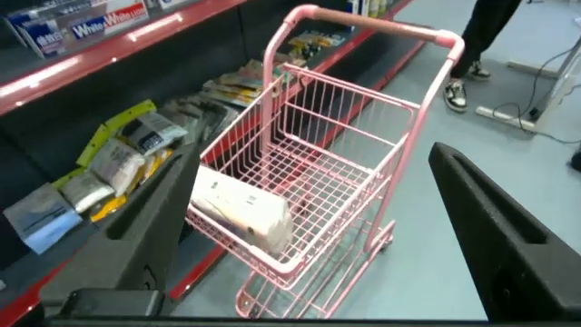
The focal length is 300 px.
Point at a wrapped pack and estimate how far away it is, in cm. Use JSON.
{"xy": [240, 211], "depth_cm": 51.4}
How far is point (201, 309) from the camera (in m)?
1.104
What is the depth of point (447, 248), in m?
1.168
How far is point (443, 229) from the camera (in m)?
1.222
